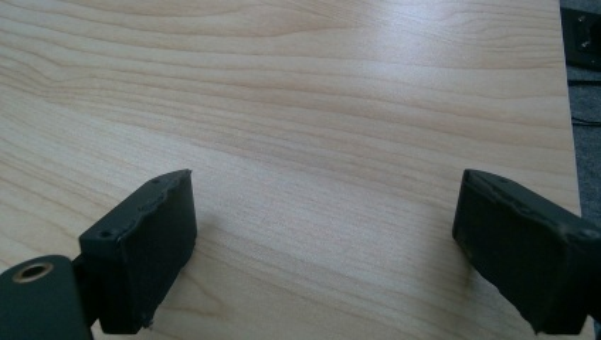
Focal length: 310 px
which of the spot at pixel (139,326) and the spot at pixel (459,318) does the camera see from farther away the spot at pixel (459,318)
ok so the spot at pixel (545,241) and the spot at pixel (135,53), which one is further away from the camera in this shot the spot at pixel (135,53)
